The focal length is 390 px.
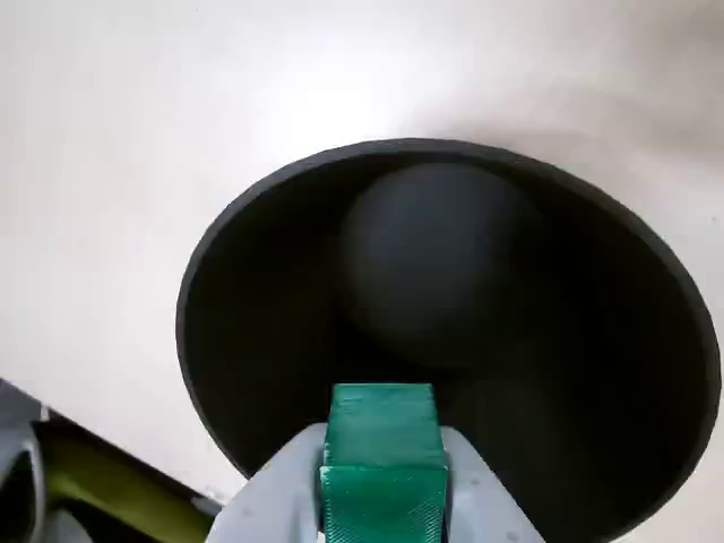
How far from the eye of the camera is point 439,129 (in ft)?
0.573

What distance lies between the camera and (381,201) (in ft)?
0.617
